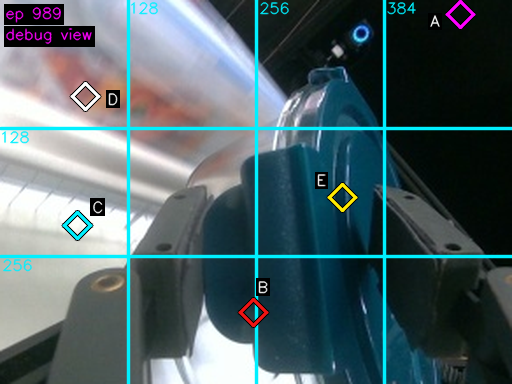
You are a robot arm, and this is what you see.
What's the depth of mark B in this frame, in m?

about 0.089 metres

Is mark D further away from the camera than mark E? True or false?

true

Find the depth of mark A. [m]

about 1.220 metres

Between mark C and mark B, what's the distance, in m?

about 0.358 metres

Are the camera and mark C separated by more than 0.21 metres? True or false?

true

